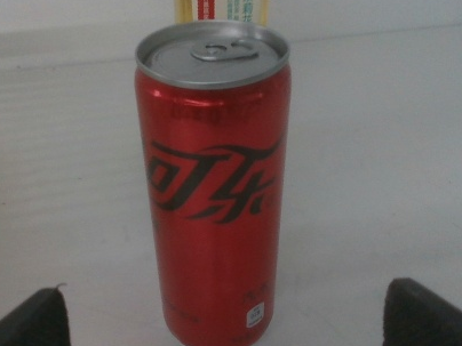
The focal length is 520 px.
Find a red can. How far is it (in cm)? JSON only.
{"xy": [213, 185], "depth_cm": 18.6}
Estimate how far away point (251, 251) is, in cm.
21.3
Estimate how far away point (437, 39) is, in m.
0.560
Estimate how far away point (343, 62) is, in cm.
52.0
